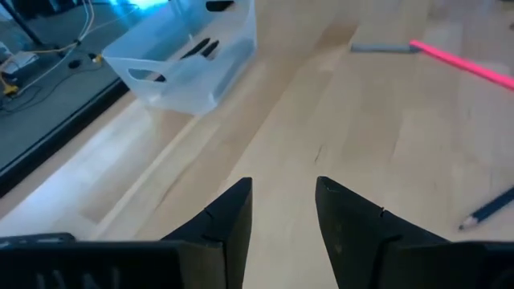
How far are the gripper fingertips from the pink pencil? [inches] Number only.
12.6
